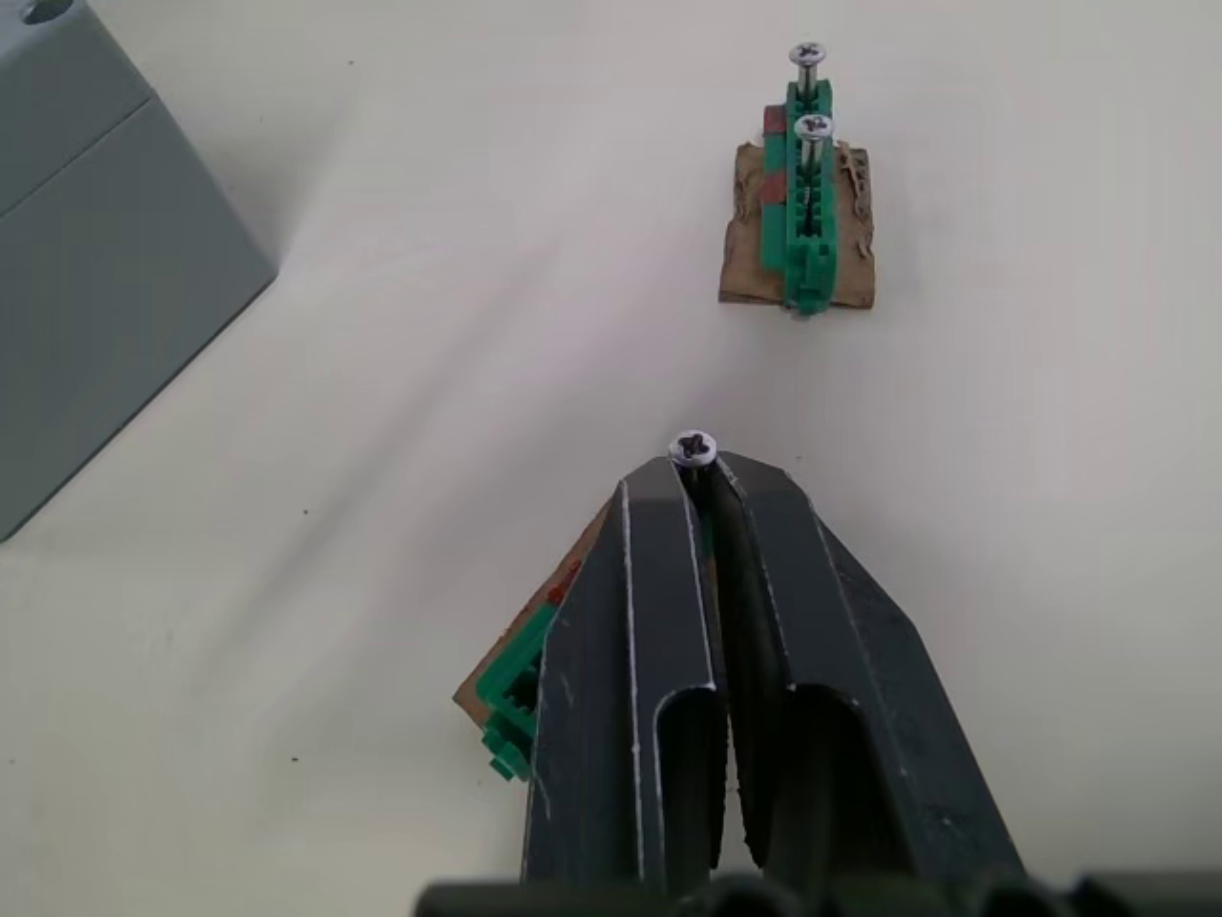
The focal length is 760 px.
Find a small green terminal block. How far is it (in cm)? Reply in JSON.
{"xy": [795, 195], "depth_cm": 13.2}
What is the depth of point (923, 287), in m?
0.14
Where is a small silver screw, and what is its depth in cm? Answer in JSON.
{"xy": [808, 56], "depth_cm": 13.6}
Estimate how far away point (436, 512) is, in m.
0.12
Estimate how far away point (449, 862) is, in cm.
9.5
